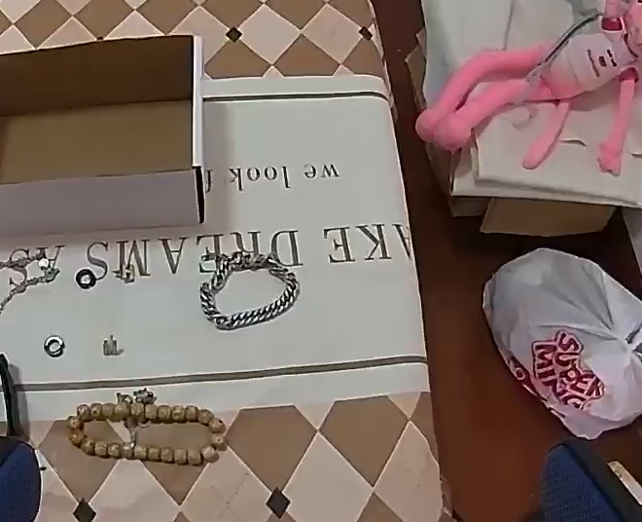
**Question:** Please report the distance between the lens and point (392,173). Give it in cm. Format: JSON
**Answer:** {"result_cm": 46.3}

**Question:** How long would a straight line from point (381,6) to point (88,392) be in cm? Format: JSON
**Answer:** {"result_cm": 109.5}

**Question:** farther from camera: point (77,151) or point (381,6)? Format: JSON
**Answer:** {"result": "point (381,6)"}

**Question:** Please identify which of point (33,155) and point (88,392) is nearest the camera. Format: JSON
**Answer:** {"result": "point (88,392)"}

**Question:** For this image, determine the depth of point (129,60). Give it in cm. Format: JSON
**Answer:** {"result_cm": 41.6}

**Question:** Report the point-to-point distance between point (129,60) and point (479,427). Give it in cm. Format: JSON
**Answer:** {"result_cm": 70.3}

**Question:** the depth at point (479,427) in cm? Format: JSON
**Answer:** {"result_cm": 85.4}

